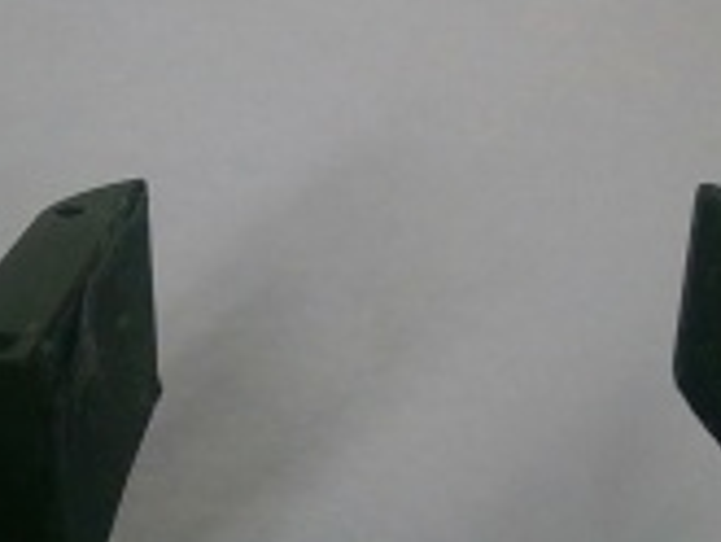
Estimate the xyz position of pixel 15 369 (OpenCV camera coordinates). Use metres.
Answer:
(-0.024, 0.007, 0.066)

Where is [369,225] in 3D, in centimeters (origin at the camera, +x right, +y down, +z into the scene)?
(0.1, -0.7, 15.3)

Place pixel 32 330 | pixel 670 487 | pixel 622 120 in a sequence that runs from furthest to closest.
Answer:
pixel 622 120 → pixel 670 487 → pixel 32 330

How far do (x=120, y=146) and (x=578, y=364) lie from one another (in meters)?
0.081

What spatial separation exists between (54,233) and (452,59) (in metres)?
0.100

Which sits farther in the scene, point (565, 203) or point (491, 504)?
point (565, 203)

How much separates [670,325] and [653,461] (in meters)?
0.024

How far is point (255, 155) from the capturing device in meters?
0.152

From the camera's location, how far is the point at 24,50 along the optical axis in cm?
14.7

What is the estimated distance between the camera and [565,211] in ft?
0.539

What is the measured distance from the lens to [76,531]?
7.3 cm

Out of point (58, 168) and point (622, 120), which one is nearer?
point (58, 168)

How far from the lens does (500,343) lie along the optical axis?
15.2 centimetres

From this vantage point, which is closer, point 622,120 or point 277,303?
point 277,303

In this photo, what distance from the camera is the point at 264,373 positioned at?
0.140 m

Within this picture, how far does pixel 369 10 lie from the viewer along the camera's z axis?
16.8cm

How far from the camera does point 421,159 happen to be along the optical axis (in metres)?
0.160

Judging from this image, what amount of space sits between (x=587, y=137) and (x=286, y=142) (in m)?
0.056

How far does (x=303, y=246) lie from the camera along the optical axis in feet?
0.487

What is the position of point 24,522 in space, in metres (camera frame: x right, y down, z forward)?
(-0.025, 0.018, 0.069)

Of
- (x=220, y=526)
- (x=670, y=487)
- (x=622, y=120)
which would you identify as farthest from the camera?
(x=622, y=120)

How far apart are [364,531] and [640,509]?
0.146 feet

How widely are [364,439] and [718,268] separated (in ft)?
0.201
